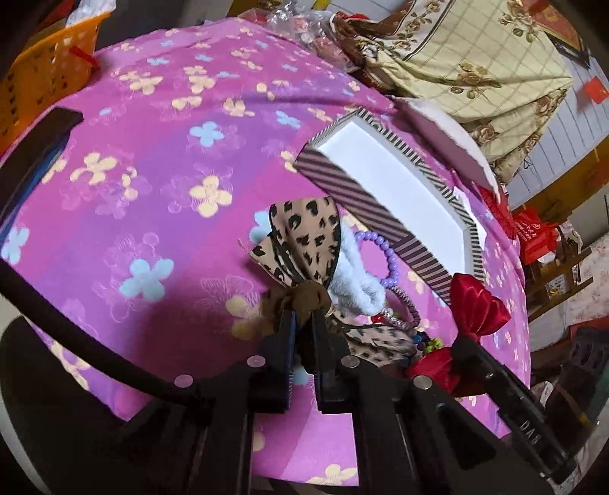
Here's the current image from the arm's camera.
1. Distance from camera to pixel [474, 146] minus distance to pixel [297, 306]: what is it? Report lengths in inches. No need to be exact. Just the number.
14
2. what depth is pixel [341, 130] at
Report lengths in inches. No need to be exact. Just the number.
13
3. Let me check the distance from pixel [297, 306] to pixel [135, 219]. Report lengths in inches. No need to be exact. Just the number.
6
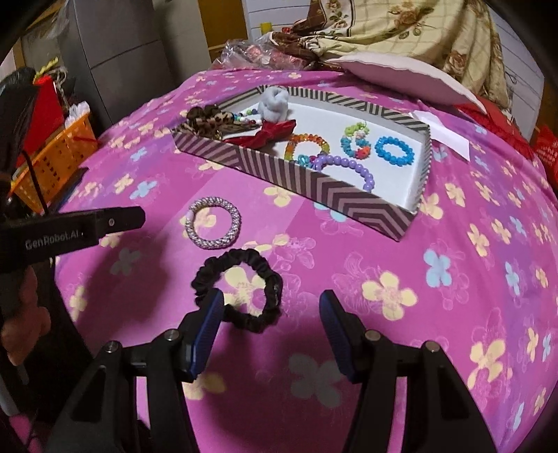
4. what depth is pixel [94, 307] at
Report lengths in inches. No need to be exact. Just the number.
6
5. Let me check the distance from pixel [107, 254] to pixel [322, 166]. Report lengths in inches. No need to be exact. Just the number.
10
